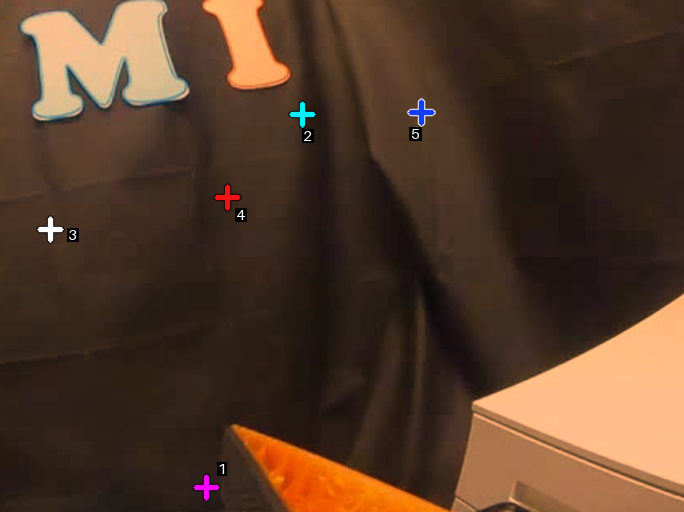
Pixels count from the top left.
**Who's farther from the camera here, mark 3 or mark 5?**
mark 5

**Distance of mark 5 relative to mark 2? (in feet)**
1.1

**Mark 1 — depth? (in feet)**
3.9

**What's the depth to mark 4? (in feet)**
4.1

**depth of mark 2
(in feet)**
4.5

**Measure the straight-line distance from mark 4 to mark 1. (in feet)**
2.7

